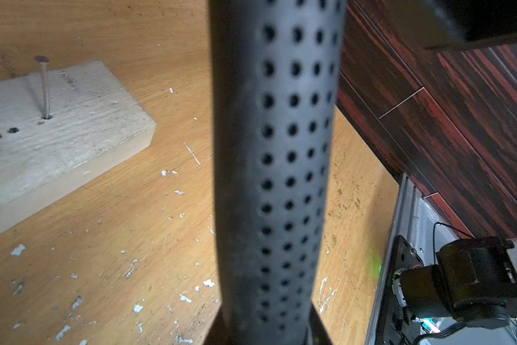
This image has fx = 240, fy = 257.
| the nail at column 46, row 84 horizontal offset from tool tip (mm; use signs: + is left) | 149 |
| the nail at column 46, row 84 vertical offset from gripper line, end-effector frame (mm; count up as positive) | 56 |
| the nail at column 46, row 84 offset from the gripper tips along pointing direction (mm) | 107 |
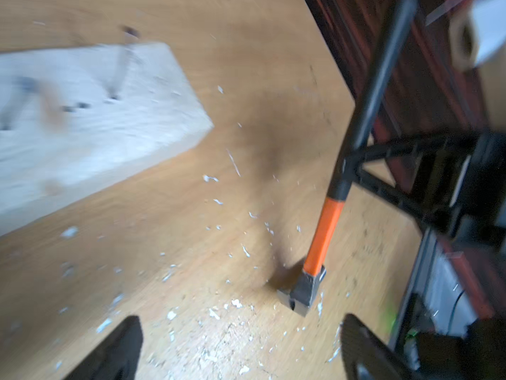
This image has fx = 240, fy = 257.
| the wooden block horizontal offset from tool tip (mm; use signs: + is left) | 116 |
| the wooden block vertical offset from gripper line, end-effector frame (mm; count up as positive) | 57 |
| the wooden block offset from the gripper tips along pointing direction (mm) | 60 |
